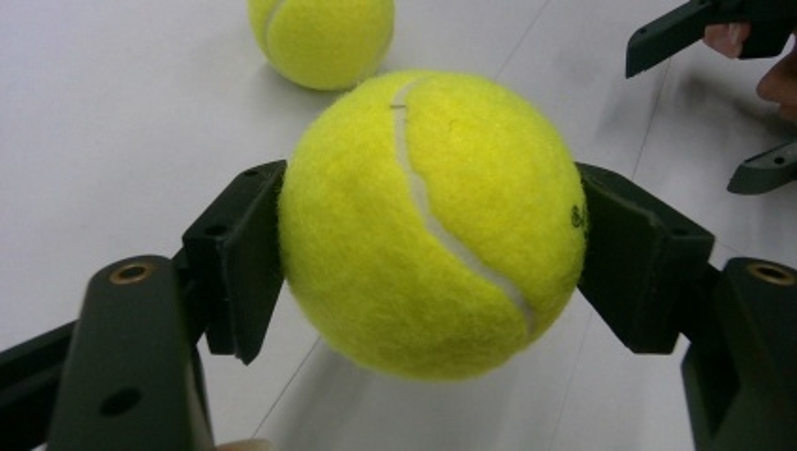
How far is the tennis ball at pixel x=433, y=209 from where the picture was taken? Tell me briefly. The camera is 0.073 metres from the tennis ball at pixel x=433, y=209.
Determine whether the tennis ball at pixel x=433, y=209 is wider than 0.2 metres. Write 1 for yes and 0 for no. 0
